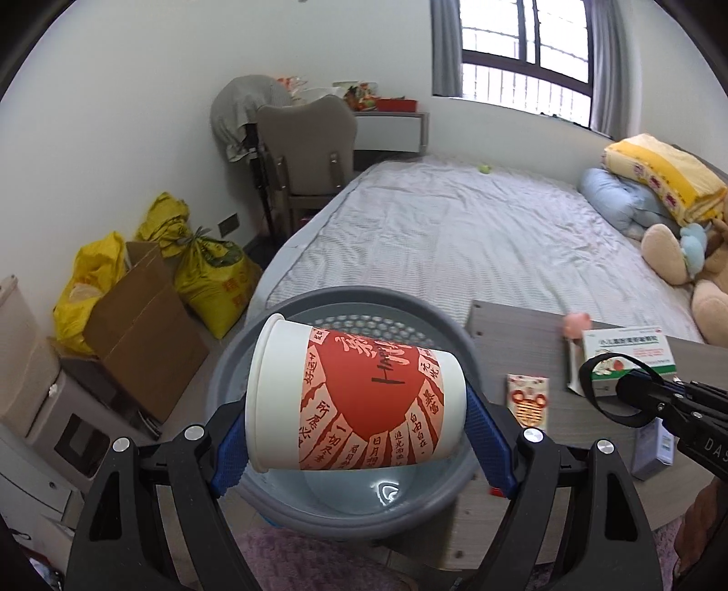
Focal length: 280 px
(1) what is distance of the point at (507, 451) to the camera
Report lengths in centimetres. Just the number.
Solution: 6.6
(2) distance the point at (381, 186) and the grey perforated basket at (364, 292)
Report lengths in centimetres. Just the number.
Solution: 78.9
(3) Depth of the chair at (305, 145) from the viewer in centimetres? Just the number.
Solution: 106.3
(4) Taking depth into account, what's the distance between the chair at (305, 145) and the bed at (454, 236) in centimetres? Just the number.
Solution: 81.4
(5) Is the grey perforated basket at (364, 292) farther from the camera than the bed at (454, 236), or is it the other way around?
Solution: bed
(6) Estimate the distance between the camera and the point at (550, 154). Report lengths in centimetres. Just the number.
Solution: 126.7
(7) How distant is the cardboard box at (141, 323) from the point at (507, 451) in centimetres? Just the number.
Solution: 97.8
